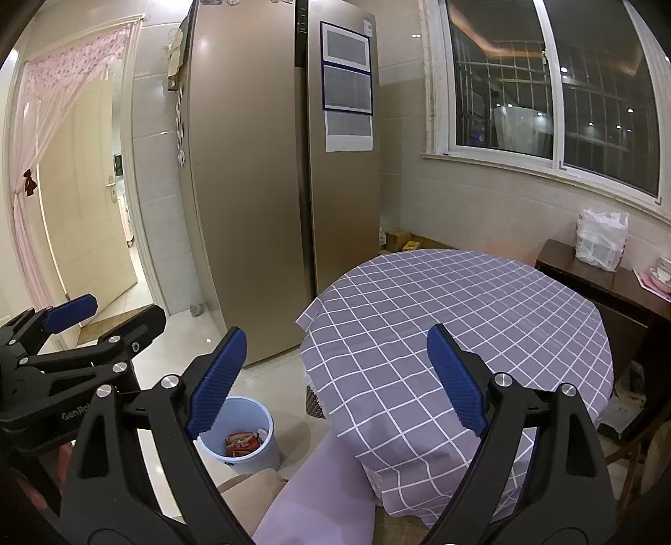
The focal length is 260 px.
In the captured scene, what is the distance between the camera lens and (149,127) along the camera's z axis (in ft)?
3.442

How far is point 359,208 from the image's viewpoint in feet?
4.104

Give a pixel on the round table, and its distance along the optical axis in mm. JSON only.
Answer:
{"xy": [461, 319], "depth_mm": 377}

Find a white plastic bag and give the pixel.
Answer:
(602, 245)

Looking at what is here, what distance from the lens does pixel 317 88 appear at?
88.9cm

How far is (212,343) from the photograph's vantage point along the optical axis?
1276 mm

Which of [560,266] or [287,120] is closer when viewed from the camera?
[560,266]

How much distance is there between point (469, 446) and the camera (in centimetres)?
18.0

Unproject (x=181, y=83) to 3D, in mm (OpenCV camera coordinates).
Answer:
(-653, -734, 751)

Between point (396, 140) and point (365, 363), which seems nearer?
point (365, 363)

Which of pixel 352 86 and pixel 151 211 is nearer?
pixel 352 86

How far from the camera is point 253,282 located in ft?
3.326

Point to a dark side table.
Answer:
[608, 285]

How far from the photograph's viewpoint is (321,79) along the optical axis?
88.0 cm

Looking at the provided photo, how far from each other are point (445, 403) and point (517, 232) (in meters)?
1.215

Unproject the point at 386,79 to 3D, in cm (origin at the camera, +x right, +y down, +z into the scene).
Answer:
(33.4, -121.6, 143.5)

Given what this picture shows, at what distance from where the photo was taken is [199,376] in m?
0.073

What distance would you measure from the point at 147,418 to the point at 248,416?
86.2cm

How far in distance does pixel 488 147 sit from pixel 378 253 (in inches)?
36.55

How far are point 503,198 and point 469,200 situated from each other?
206 millimetres
